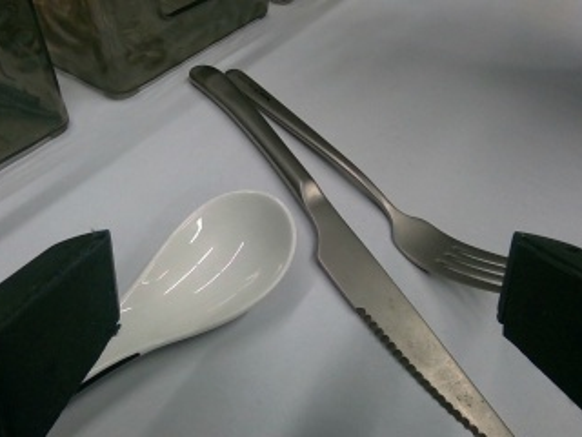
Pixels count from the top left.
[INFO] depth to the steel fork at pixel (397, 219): 17.4 centimeters
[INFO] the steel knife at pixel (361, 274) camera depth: 15.3 centimeters
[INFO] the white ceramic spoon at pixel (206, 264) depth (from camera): 13.7 centimeters
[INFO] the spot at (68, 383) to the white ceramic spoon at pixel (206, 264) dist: 7.3 centimeters
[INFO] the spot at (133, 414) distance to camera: 11.3 centimeters
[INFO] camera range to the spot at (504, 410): 13.0 centimeters
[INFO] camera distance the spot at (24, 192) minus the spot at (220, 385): 3.6 centimeters
